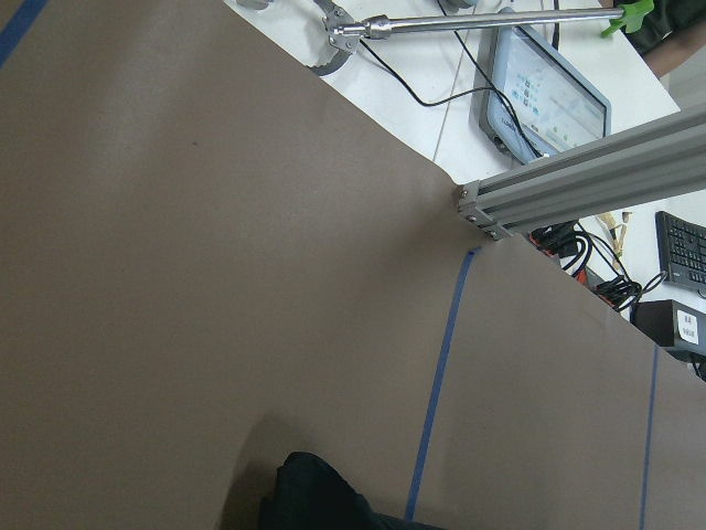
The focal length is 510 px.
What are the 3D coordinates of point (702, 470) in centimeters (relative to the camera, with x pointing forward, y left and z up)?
(76.2, -52.1, -30.3)

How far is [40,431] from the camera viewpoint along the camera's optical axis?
28.2cm

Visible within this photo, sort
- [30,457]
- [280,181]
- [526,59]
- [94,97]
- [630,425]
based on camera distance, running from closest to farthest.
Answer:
[30,457] → [94,97] → [280,181] → [630,425] → [526,59]

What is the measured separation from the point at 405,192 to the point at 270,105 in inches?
5.73

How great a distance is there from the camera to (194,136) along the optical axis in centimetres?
36.1

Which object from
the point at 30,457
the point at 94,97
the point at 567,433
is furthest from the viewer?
the point at 567,433

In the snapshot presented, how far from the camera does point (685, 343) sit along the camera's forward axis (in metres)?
0.871

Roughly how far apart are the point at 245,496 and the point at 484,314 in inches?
11.32

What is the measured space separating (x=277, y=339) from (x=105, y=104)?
0.194m

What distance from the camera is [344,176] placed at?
1.426 feet

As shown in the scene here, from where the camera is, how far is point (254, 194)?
0.382 m

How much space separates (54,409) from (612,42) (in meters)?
1.140

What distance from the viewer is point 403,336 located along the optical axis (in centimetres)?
44.8

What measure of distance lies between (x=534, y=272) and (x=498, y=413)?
0.167m

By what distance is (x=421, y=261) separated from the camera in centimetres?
47.5

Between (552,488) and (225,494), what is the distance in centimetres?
36.5

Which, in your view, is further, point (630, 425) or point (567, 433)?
point (630, 425)

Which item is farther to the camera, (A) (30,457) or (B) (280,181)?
(B) (280,181)

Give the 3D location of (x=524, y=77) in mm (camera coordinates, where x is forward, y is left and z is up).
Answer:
(769, -256, 285)

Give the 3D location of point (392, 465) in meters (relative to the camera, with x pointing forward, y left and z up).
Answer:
(0.417, -0.031, -0.160)

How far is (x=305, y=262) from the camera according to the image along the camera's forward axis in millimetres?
399

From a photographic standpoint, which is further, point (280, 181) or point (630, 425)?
point (630, 425)

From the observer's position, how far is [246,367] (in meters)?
0.359
